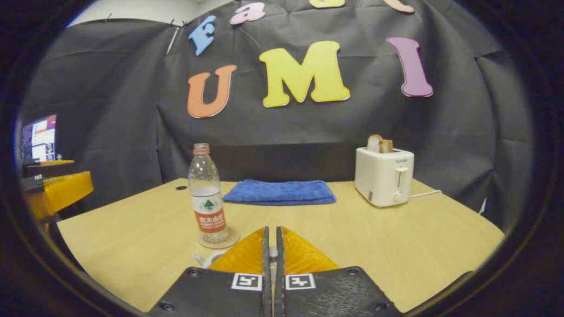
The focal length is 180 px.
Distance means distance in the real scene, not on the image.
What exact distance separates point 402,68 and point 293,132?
54.3 centimetres

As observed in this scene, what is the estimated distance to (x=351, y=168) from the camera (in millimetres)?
678

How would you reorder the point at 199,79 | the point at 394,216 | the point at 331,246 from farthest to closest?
1. the point at 199,79
2. the point at 394,216
3. the point at 331,246

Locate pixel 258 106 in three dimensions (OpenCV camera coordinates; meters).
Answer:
(-0.100, -0.260, 0.751)

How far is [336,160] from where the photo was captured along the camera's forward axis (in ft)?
2.254

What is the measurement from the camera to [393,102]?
0.539 m

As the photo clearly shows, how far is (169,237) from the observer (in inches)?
12.23

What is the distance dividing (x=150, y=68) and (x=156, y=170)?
75.5 cm

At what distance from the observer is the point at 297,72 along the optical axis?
658 millimetres

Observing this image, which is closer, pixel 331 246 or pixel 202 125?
pixel 331 246

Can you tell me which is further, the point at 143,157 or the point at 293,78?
the point at 143,157

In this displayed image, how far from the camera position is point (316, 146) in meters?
0.694

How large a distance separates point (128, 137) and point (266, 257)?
115.8 centimetres

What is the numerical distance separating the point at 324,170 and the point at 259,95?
0.464m

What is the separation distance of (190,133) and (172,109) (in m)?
0.204

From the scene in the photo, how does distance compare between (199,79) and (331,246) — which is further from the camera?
(199,79)

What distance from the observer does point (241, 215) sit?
1.522ft

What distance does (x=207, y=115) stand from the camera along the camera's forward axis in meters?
0.820

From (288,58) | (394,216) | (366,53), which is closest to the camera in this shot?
(394,216)

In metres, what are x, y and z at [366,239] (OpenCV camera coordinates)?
(0.173, 0.182, 0.298)

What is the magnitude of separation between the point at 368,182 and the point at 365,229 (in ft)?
0.659

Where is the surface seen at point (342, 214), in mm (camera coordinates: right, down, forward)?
(161, 164, 428)

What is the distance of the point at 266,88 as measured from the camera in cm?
72.9
